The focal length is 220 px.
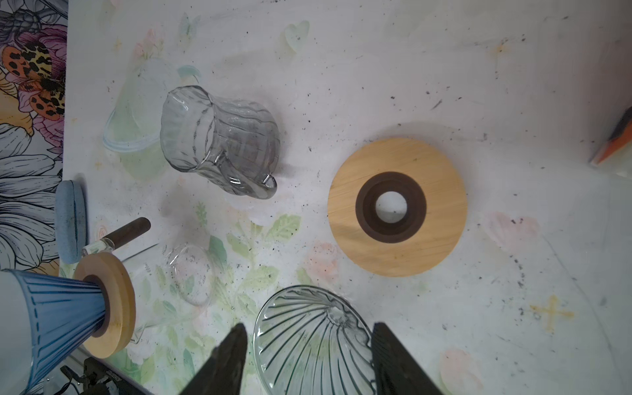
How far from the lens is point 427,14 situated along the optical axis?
213mm

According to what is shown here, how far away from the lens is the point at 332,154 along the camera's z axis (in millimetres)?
252

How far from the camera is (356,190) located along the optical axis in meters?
0.22

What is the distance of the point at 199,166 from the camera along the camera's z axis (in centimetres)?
20.5

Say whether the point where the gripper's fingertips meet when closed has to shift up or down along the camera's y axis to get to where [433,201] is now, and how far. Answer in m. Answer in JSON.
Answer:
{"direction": "up", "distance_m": 0.056}

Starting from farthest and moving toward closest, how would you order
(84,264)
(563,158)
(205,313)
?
(205,313) > (84,264) > (563,158)

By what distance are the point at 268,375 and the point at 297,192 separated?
174mm

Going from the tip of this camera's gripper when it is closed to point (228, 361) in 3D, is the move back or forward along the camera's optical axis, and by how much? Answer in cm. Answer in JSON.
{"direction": "back", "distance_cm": 2.3}

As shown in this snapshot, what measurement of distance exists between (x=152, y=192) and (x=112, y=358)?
0.33 meters

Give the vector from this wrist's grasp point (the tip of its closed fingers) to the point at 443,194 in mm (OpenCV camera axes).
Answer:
(113, -62, 91)

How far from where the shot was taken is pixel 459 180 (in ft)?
0.59

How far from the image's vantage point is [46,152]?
1.735 feet

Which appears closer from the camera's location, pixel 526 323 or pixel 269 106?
pixel 526 323

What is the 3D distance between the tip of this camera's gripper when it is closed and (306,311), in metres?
0.14

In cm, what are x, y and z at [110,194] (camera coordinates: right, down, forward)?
(-39.0, -2.7, 43.3)

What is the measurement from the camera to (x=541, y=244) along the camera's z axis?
182mm

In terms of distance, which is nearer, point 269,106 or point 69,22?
point 269,106

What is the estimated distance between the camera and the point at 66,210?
439mm

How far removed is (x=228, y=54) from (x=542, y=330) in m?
0.45

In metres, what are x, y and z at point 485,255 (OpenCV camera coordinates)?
(0.157, 0.039, 0.197)

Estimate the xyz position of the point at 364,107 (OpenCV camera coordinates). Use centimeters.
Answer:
(5.9, -10.2, 23.7)

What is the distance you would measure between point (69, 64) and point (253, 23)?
0.50 m

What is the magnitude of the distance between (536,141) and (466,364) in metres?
0.19

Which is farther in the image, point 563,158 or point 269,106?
point 269,106

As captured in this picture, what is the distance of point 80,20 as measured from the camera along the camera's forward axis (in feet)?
1.53

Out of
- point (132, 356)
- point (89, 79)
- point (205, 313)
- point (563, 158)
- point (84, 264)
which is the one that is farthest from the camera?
point (89, 79)

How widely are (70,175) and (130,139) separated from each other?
22.8 cm
